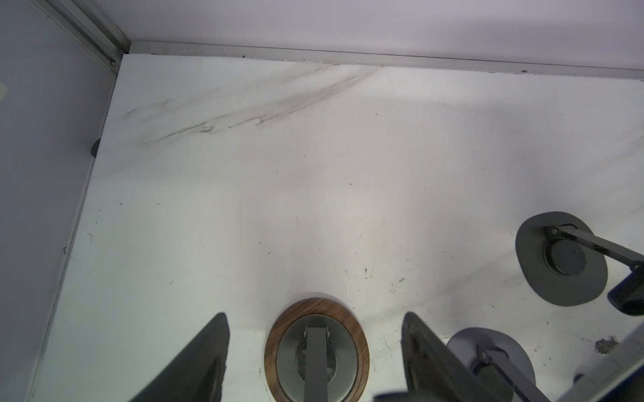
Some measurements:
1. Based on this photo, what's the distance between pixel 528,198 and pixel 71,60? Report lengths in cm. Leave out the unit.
53.4
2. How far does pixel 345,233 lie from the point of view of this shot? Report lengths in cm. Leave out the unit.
23.1
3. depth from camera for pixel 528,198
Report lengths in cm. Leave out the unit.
23.6
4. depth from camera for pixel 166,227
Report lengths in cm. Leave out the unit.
23.4
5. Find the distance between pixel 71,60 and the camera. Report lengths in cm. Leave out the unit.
26.8
